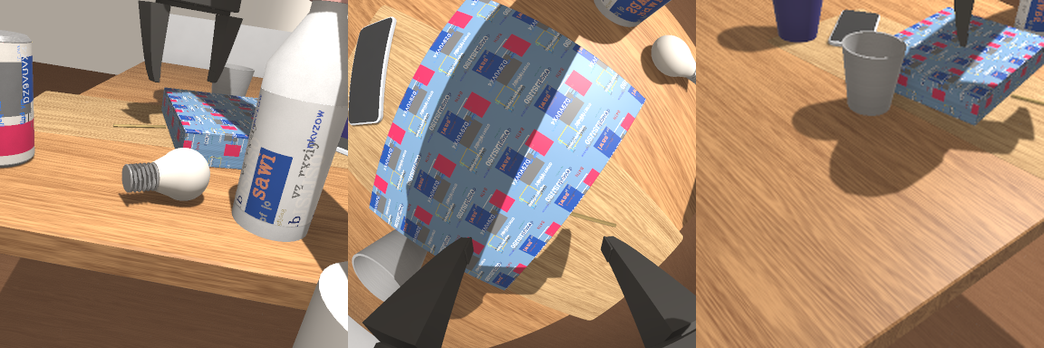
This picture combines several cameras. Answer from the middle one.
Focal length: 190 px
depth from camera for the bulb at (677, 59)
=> 12.3 centimetres.
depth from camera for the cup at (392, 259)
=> 15.7 centimetres.
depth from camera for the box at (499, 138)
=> 15.2 centimetres.
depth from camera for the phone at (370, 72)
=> 16.4 centimetres.
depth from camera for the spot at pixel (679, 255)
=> 106.3 centimetres.
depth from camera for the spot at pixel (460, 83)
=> 14.0 centimetres.
